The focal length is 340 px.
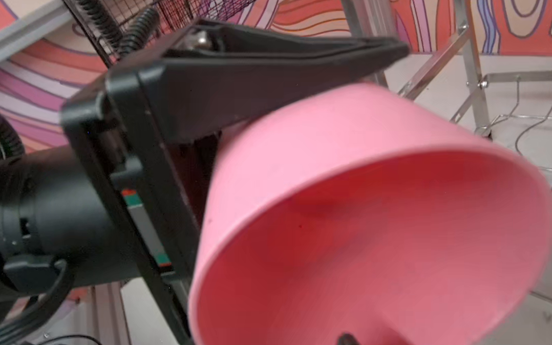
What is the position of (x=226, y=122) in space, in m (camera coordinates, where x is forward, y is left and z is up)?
(0.093, 0.014, 0.013)

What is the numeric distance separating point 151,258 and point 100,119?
0.150 ft

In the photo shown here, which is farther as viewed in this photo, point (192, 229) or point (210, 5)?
point (210, 5)

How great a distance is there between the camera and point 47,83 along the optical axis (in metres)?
0.49

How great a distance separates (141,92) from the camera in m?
0.08

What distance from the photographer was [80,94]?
0.309 feet

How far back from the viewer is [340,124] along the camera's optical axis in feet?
0.24

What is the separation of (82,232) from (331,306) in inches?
3.39

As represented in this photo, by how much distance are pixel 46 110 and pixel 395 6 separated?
695 mm

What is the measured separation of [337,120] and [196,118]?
37 mm

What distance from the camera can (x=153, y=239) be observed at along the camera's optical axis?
0.352 feet

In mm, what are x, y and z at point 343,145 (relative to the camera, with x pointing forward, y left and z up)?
(67, -13, 5)

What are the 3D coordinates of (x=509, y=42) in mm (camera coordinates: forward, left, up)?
(596, -399, 211)

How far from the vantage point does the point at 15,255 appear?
11.8 cm

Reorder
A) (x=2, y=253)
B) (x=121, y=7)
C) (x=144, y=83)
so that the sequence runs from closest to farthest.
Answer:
1. (x=144, y=83)
2. (x=2, y=253)
3. (x=121, y=7)

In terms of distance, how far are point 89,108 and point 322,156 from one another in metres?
0.06

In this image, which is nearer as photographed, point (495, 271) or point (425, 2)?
point (495, 271)

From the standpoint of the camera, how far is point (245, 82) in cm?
9.0

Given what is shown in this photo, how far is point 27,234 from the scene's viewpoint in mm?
116

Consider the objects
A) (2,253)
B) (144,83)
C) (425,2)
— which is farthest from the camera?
(425,2)

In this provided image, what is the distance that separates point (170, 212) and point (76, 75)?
1.687 ft

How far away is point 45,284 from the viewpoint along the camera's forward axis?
0.395 feet

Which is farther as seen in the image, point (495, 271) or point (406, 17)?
point (406, 17)
